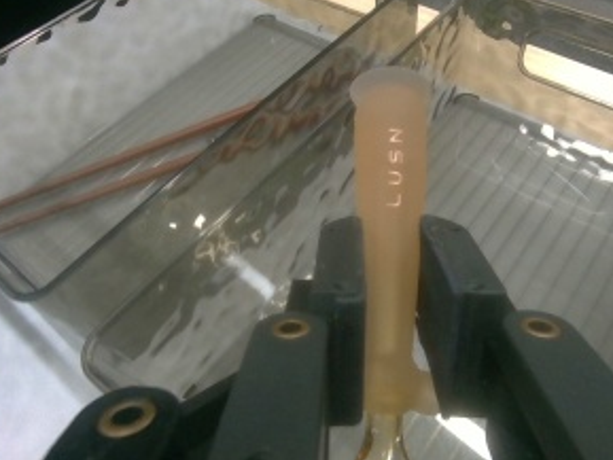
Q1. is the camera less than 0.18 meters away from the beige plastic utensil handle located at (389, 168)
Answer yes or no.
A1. yes

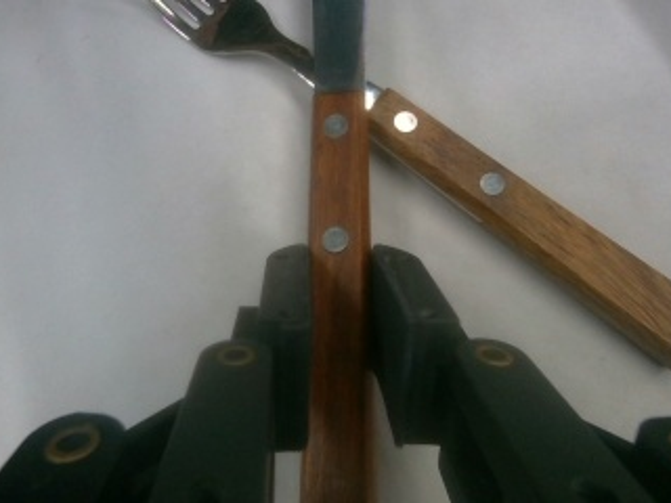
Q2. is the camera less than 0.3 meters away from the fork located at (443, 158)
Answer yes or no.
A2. yes

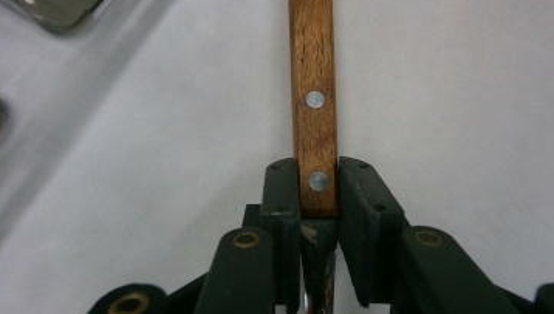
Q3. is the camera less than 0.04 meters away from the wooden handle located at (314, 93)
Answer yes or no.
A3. no

